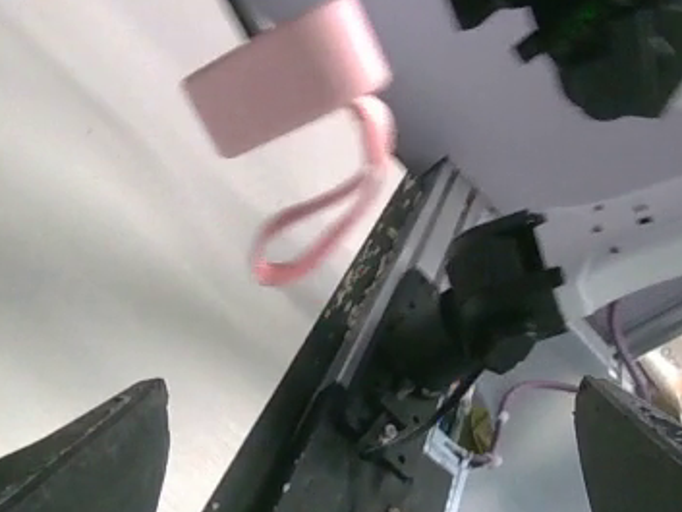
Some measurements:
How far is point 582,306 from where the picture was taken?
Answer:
18.5 inches.
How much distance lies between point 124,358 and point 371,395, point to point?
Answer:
6.9 inches.
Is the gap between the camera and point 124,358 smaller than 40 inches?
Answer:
Yes.
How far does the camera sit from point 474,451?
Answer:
22.6 inches.
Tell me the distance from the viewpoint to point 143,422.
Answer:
5.2 inches.
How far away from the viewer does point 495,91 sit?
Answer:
30.0 inches.
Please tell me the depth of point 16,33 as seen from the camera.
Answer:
19.6 inches.
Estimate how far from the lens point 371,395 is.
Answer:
20.3 inches.
